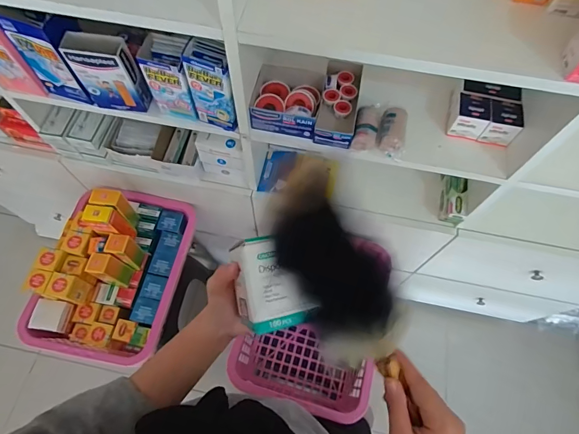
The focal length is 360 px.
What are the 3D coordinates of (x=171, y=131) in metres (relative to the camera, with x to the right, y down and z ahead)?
(-0.293, -0.213, 0.905)

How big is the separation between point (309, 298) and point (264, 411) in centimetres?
12.6

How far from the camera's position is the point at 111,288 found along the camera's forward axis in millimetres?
889

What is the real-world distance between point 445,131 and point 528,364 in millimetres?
1177

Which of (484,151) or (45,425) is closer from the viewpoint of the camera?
(45,425)

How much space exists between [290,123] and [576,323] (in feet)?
4.383

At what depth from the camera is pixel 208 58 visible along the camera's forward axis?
0.588m

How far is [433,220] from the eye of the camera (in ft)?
2.840

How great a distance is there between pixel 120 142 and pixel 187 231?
0.865 feet

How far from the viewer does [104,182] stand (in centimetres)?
96.9

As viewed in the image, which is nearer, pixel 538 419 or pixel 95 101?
pixel 95 101

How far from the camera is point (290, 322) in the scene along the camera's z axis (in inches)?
13.50

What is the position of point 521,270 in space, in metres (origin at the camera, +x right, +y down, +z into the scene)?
(0.606, 0.141, 0.950)

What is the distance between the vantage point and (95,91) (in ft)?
2.143

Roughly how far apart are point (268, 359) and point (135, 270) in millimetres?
402

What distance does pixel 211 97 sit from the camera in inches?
24.30

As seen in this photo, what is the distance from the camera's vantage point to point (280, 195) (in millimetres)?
338

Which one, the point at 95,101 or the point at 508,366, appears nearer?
the point at 95,101

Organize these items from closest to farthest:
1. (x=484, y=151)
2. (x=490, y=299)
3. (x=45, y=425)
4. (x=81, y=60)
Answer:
(x=45, y=425) → (x=81, y=60) → (x=484, y=151) → (x=490, y=299)

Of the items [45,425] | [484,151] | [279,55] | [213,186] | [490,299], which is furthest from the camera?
[490,299]

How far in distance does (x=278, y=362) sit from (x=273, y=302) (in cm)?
65.5

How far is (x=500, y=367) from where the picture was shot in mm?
1418

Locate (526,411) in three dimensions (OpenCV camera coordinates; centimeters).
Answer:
(89.5, 73.7, 137.5)
